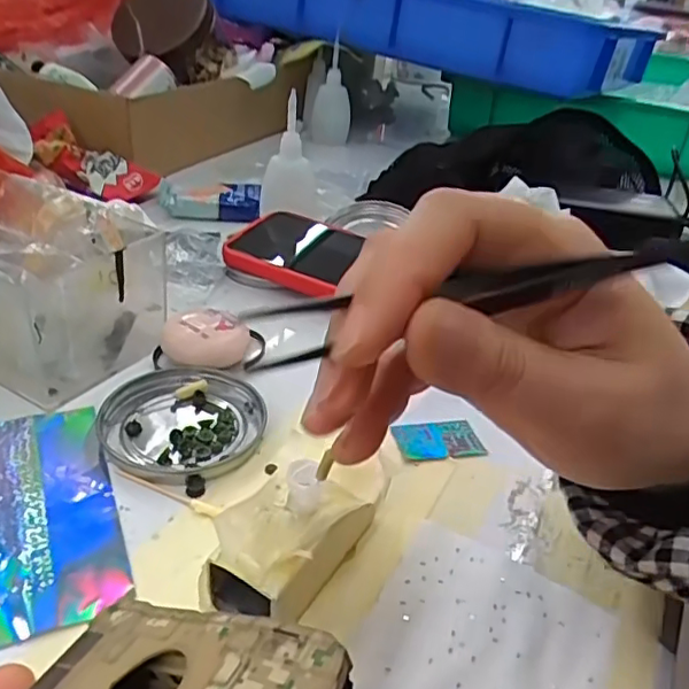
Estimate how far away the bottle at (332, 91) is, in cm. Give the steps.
Edges: (337, 29), (325, 144)
Physical span ≈ 13.0 cm
Apparent span = sqrt((337 - 325)^2 + (144 - 29)^2) = 116 px
Focal length ≈ 650 px
Distance from the camera = focal length * physical span / apparent span = 650 * 13.0 / 116 = 72.8 cm
